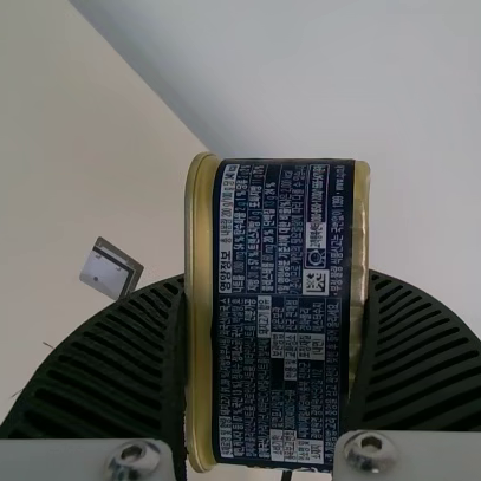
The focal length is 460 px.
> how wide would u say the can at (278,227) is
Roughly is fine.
0.04 m
